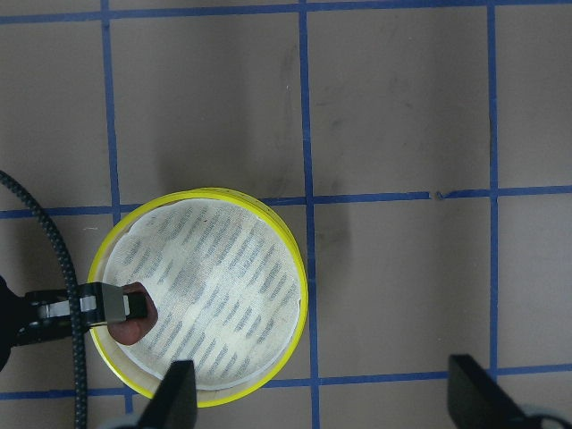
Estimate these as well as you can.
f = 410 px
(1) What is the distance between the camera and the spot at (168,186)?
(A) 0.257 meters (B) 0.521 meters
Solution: B
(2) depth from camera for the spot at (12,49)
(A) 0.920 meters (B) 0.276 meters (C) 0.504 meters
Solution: C
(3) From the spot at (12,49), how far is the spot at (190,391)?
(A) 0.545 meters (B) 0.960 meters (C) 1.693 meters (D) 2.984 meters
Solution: A
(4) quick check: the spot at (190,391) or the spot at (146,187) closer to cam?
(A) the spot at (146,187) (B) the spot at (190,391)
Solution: B
